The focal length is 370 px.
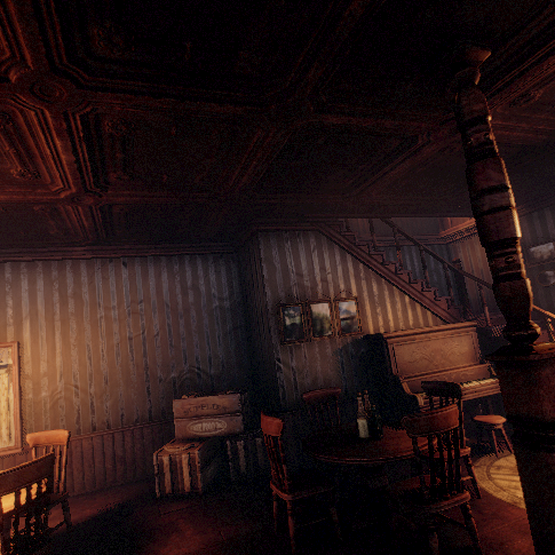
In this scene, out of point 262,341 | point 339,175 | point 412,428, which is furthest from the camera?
point 262,341

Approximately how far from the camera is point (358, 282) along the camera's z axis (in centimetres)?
659

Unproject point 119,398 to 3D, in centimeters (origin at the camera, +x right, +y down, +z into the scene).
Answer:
(-265, 203, 590)

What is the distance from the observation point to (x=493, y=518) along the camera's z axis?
354 cm

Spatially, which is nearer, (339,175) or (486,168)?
(486,168)

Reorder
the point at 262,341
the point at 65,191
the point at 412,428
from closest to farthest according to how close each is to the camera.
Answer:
the point at 412,428 < the point at 65,191 < the point at 262,341

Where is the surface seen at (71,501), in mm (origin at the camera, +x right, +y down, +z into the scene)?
(-3041, 3309, 5094)

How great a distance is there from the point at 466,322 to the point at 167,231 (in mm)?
5370

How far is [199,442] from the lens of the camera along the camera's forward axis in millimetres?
5179

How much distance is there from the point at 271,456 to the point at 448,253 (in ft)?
24.6

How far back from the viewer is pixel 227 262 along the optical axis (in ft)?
23.3

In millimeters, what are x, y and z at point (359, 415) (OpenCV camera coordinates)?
(858, 1462, 3846)

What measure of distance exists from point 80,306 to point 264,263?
3.19 meters

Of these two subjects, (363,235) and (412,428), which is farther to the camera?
(363,235)

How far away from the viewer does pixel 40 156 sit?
3411mm

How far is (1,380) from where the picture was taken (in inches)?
209

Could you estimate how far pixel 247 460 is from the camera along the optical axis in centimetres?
528

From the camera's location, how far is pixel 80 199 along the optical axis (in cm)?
441

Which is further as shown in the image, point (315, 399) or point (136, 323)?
point (136, 323)

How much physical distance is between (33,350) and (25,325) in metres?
0.43

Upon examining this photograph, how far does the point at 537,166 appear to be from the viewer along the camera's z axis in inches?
221

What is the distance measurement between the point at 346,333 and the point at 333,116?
12.2 ft

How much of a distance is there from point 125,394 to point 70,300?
1.82 m
